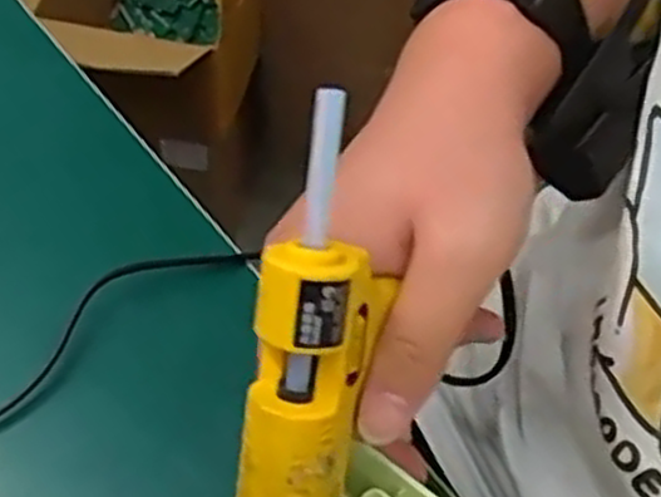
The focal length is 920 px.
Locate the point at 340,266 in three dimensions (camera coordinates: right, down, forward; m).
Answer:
(0.002, 0.005, 0.282)

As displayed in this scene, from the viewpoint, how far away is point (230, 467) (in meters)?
0.385

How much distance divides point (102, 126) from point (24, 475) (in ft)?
0.646

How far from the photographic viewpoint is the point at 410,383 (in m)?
0.312

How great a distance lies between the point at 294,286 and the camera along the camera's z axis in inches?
10.80

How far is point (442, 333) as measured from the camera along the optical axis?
1.016 ft

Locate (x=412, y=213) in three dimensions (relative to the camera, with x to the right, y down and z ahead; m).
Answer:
(0.026, -0.011, 0.315)

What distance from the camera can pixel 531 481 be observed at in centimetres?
42.6

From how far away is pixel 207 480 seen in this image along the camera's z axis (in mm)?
382

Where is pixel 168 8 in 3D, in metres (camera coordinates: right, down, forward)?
(-0.219, -0.323, 1.226)

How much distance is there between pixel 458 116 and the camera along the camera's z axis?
347mm

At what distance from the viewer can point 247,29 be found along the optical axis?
3.551ft

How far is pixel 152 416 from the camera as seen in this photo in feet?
1.317

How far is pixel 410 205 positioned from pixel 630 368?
9.9cm
